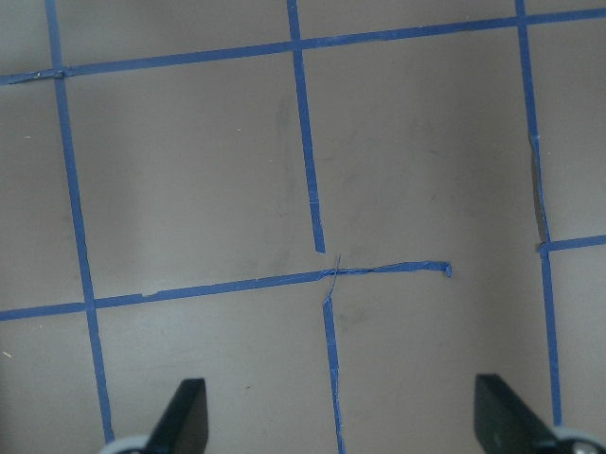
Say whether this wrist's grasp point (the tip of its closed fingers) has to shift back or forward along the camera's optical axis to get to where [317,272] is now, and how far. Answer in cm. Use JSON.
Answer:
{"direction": "forward", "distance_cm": 30.5}

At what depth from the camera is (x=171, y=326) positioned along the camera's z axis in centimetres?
46.3

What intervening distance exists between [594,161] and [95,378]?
578 millimetres

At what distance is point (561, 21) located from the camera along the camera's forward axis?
45.7 cm

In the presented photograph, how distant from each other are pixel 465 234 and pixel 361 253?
4.45 inches

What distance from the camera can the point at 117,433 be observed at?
46.8cm

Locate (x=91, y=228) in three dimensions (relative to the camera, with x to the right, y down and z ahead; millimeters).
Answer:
(-219, 0, 452)

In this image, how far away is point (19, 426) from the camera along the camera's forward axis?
46.3cm

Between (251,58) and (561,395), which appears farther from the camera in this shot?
(561,395)

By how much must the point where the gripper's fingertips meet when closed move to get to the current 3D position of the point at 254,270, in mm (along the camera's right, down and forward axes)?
(-65, -14, 302)

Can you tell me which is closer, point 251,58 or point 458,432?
point 251,58

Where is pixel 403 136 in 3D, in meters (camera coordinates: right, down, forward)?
(0.104, -0.096, 0.458)

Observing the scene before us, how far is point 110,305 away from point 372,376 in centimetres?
28.8

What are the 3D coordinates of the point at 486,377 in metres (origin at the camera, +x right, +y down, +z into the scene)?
(0.058, 0.047, 0.139)

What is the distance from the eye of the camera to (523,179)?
0.47m

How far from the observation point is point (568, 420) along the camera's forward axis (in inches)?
19.17

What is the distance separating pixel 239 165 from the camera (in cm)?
45.4

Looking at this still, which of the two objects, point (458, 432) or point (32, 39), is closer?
point (32, 39)

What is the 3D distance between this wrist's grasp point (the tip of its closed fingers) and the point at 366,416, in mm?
354

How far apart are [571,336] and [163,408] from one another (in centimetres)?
44.9

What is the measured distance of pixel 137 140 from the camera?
17.66 inches

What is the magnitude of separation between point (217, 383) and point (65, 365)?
0.523ft

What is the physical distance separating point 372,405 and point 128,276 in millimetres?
294

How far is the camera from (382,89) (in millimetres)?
455

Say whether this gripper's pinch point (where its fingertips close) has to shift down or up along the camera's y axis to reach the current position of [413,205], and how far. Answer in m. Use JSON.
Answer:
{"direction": "up", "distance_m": 0.082}
